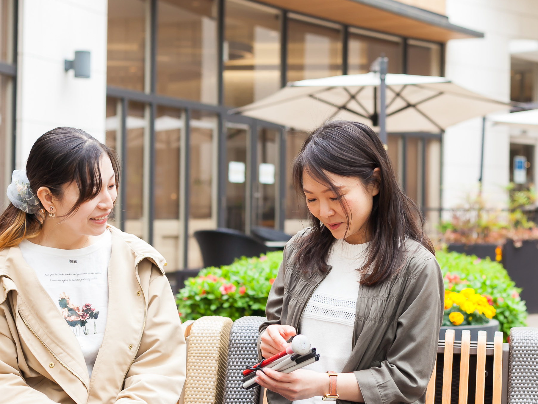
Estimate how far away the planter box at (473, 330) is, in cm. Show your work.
Endpoints: (439, 329), (499, 329)
Actual size ≈ 30.7 cm
Size in pixels = 499 − 439 = 60 px
Focal length ≈ 860 px
Depth = focal length × actual size / size in pixels = 860 × 30.7 / 60 = 440.0 cm
